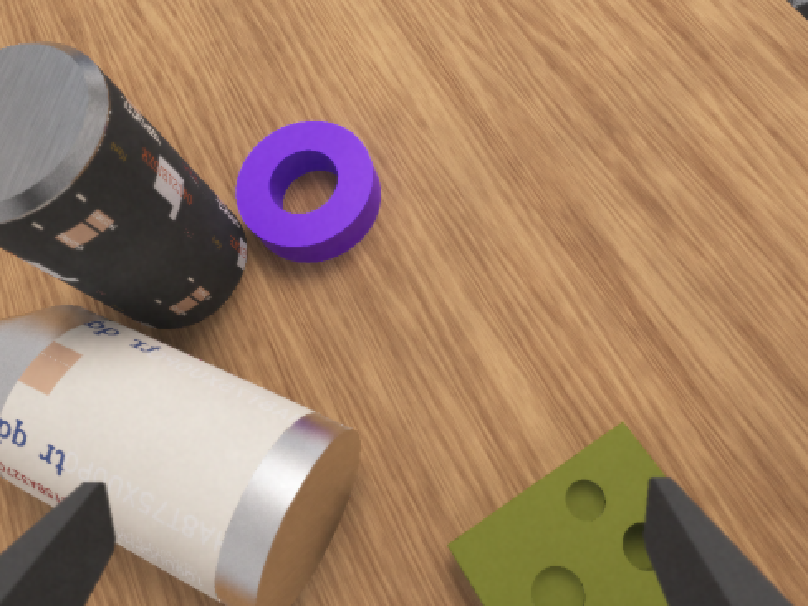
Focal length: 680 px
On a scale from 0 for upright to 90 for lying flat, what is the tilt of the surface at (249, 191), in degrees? 90
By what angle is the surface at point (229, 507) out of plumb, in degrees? 86
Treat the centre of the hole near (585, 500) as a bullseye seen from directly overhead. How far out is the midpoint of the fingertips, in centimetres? 5.0
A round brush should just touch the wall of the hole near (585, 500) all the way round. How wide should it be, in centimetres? 1.4
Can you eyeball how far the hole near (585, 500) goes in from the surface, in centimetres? 0.5
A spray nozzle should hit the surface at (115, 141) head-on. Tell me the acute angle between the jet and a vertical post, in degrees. 90
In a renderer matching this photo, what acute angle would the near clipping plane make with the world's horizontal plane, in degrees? 20
